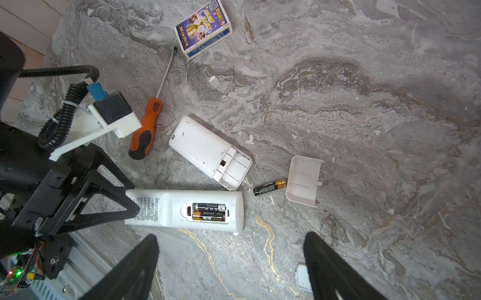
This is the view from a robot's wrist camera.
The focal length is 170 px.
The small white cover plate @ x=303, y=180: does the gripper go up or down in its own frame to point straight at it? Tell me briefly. The gripper should go down.
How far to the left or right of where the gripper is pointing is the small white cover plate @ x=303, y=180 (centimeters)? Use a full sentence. The left/right gap between the gripper fingers and the small white cover plate @ x=303, y=180 measures 9.7 cm to the right.
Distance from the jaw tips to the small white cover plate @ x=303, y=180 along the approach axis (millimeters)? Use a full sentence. Projected onto the approach axis, the distance from the fingertips to the small white cover plate @ x=303, y=180 comes to 111 mm.
